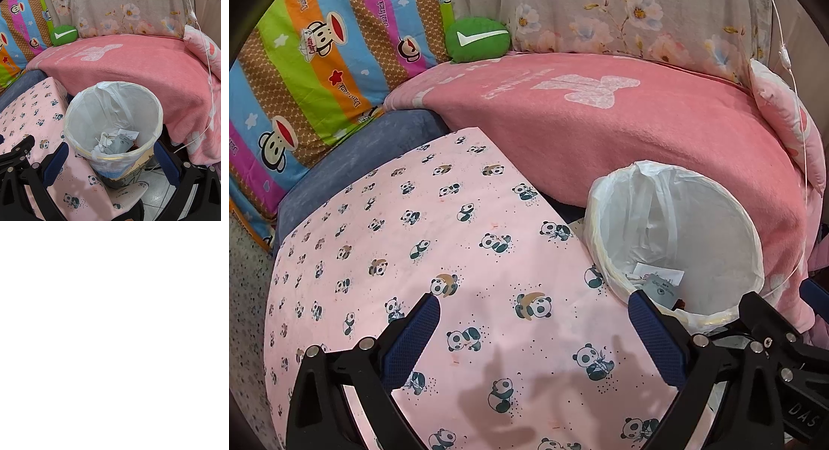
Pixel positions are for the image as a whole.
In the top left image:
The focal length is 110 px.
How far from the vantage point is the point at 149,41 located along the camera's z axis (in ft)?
1.789

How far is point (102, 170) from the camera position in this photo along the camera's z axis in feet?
0.740

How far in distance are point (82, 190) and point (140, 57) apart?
0.476 metres

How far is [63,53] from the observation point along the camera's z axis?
632mm

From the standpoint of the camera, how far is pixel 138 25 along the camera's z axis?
0.663 meters

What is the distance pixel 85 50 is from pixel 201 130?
2.385ft

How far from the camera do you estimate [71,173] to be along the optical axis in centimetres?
17.6

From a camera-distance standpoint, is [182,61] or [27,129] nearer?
[27,129]

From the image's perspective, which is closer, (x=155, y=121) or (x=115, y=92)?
(x=155, y=121)

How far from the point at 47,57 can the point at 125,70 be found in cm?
75.3

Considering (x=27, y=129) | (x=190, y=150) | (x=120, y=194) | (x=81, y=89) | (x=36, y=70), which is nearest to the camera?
(x=120, y=194)

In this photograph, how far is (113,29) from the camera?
2.658ft

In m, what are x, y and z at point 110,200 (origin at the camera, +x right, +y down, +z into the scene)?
(-0.001, 0.164, 0.141)

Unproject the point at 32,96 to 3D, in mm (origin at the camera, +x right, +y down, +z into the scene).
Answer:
(-375, -73, 405)

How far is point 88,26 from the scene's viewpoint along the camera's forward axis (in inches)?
33.98

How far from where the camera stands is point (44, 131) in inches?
10.04

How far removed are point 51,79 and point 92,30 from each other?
0.847 meters
